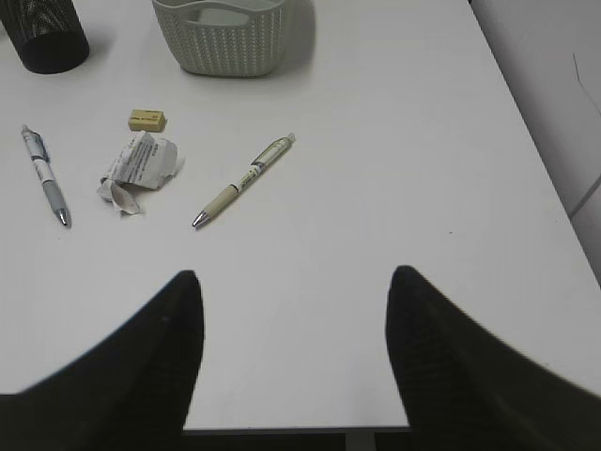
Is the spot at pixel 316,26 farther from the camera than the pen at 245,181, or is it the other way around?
spot at pixel 316,26
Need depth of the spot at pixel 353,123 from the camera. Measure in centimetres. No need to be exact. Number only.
50
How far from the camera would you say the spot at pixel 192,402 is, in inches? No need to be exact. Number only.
13
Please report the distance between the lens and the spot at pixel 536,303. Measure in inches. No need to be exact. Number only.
15
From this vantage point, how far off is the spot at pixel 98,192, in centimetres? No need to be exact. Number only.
42
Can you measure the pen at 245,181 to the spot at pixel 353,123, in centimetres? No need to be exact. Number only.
14
